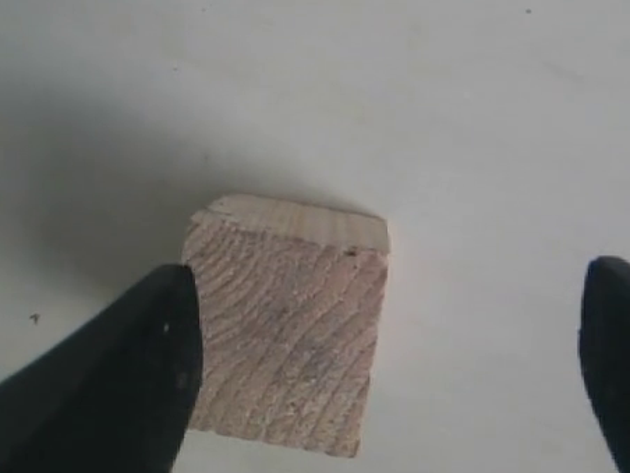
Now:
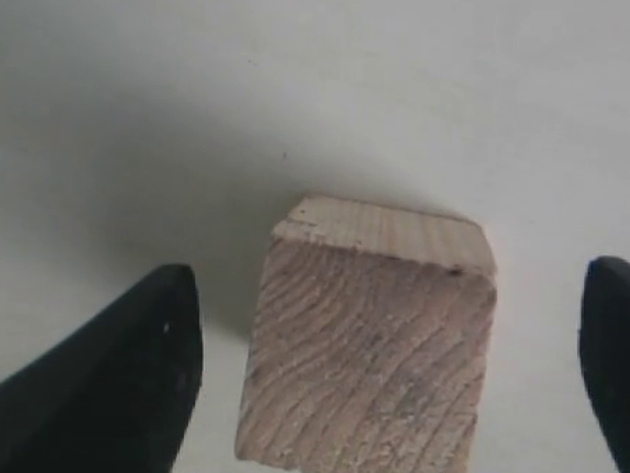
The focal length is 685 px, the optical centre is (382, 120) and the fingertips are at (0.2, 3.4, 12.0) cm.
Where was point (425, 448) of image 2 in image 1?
[325, 408]
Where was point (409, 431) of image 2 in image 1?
[311, 393]
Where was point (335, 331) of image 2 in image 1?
[246, 306]
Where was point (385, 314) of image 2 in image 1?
[290, 291]
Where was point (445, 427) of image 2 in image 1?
[342, 389]
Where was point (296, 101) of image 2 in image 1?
[217, 107]
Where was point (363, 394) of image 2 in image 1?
[270, 361]
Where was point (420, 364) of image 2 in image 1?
[321, 334]
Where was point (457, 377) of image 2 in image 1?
[353, 344]
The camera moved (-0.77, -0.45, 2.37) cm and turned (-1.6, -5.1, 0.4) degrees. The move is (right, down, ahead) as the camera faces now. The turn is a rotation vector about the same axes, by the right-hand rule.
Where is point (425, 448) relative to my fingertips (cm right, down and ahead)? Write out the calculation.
Same point in image 1: (325, 408)
Lens distortion: small
Without the rotation = (325, 408) rotated by (1.6, 5.1, -0.4) degrees = (388, 385)
Shift in y = 385 - 448 = -63 px
Pixels from centre = 385 - 120 = 265 px
Depth = (focal length * move down - pixels from centre * move ahead) / shift = (685 * (-0.45) - 265 * 2.37) / (-63) = (-308.25 - 628.05) / (-63) = -936.3 / (-63) = 14.9 cm
Right of the camera = (x - centre x) * depth / focal length = (425 - 382) * 14.9 / 685 = 0.9 cm
Down from the camera = (y - centre y) * depth / focal length = (448 - 120) * 14.9 / 685 = 7.1 cm
From the fingertips = (right, down, depth) - fingertips = (0.9, 7.1, 14.9) - (0.2, 3.4, 12.0) = (0.7, 3.7, 2.9) cm
Is that point where the fingertips would close? no
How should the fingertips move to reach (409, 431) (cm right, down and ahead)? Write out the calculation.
Same point in image 1: (311, 393)
Lens distortion: small
Without the rotation = (311, 393) rotated by (1.6, 5.1, -0.4) degrees = (374, 370)
Shift in y = 370 - 431 = -61 px
Pixels from centre = 370 - 120 = 250 px
Depth = (focal length * move down - pixels from centre * move ahead) / shift = (685 * (-0.45) - 250 * 2.37) / (-61) = (-308.25 - 592.5) / (-61) = -900.75 / (-61) = 14.8 cm
Right of the camera = (x - centre x) * depth / focal length = (409 - 382) * 14.8 / 685 = 0.6 cm
Down from the camera = (y - centre y) * depth / focal length = (431 - 120) * 14.8 / 685 = 6.7 cm
From the fingertips = (right, down, depth) - fingertips = (0.6, 6.7, 14.8) - (0.2, 3.4, 12.0) = (0.4, 3.3, 2.8) cm
Is that point where the fingertips would close? no
